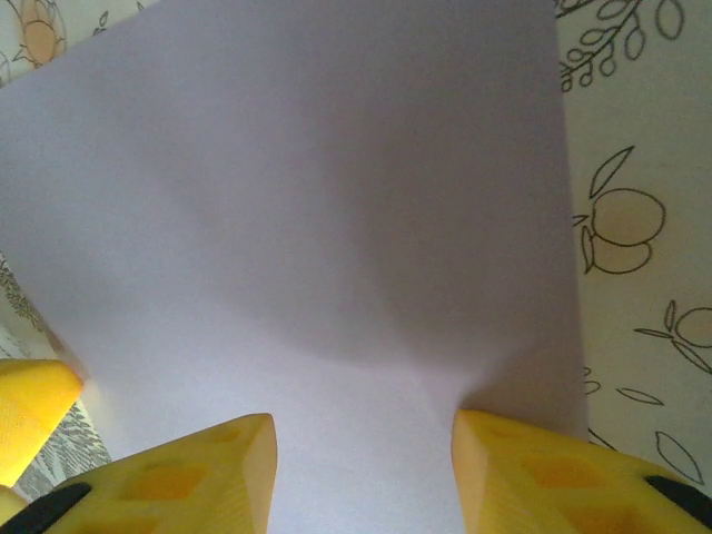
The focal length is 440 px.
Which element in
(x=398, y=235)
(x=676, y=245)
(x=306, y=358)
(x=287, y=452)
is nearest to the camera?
(x=676, y=245)

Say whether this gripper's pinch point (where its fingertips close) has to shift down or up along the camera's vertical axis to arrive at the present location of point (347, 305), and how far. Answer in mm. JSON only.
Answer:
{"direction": "up", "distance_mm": 27}

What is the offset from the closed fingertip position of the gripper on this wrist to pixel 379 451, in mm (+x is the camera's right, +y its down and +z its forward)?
(4, 11, 16)

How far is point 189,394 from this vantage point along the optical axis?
14.2 cm

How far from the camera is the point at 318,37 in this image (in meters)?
0.074

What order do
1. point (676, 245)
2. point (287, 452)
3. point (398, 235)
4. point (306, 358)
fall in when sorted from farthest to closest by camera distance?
point (287, 452), point (306, 358), point (398, 235), point (676, 245)

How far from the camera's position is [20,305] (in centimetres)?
17.7

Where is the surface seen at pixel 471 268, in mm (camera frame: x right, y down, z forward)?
(20, 0, 78)

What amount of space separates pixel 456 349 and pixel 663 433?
0.037 m

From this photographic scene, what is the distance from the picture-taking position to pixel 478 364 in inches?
3.34

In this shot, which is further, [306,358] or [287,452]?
[287,452]

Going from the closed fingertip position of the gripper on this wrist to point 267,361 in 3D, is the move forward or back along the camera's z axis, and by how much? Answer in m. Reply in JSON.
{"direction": "forward", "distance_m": 0.022}

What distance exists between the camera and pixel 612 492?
0.196 ft

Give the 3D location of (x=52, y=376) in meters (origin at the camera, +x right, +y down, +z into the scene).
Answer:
(-0.117, 0.042, 0.165)

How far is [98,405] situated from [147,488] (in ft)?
0.454

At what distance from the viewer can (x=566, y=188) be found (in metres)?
0.065

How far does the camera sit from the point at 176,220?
0.110m

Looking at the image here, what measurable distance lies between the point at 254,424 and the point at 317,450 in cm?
4.4

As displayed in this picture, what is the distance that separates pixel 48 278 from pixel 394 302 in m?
0.137

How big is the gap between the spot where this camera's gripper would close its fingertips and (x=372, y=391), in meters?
0.011

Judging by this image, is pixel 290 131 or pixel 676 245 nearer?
pixel 676 245

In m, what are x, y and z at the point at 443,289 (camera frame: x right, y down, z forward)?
(0.016, 0.004, 0.082)

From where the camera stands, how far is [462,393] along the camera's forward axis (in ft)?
0.294

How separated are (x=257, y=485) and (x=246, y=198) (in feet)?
0.190

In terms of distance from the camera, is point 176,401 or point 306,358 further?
point 176,401

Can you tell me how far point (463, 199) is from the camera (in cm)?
7.3
